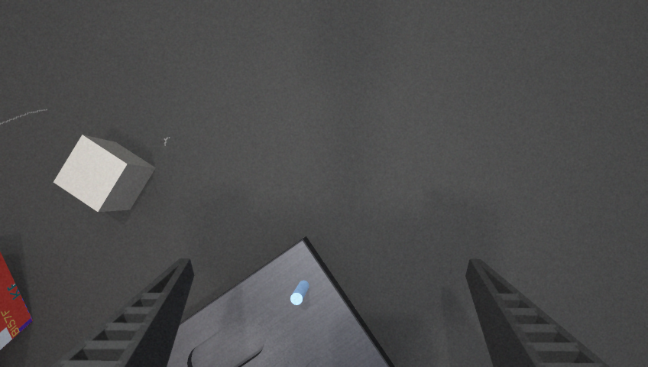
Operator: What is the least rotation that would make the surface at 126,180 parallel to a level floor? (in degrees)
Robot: 90
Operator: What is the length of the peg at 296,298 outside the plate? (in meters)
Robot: 0.020
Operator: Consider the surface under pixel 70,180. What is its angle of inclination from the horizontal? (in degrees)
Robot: 0
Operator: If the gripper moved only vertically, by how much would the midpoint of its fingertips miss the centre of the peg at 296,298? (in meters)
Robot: 0.022
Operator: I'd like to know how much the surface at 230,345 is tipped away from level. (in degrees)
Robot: 0
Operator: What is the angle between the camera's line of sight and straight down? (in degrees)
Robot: 5
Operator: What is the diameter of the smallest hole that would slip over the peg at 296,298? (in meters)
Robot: 0.004
